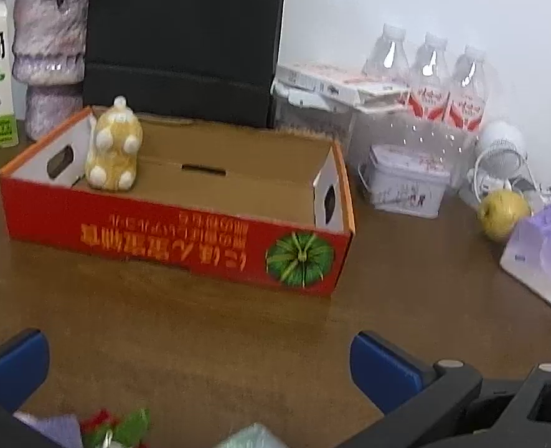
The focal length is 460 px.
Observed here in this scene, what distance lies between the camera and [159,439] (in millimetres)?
264

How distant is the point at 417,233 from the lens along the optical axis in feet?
1.83

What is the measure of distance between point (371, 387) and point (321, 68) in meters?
0.54

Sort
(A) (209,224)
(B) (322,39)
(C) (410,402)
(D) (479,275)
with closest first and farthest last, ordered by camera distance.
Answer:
(C) (410,402) → (A) (209,224) → (D) (479,275) → (B) (322,39)

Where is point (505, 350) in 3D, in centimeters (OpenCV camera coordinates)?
(22.3, 11.7, 39.2)

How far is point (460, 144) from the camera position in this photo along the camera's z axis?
0.63 meters

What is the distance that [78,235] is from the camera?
15.76 inches

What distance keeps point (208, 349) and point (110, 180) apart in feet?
0.83

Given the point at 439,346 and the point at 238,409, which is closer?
the point at 238,409

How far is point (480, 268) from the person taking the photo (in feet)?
1.67

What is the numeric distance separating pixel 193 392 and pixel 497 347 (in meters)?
0.28

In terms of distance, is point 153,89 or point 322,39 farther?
point 322,39

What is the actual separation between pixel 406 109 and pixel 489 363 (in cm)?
36.9

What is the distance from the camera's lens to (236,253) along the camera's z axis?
1.306 ft

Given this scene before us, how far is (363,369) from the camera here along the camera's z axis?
0.13 metres

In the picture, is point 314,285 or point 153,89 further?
point 153,89

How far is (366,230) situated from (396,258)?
0.189ft

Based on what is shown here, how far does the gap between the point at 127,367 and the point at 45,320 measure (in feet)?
0.27

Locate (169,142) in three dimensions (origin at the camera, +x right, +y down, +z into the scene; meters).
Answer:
(-0.138, -0.107, 0.588)

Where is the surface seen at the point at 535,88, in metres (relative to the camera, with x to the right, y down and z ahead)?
(0.417, -0.208, 0.625)

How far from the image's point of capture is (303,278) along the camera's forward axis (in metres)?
0.41

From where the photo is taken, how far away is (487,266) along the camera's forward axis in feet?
1.69

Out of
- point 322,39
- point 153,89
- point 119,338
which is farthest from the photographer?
point 322,39
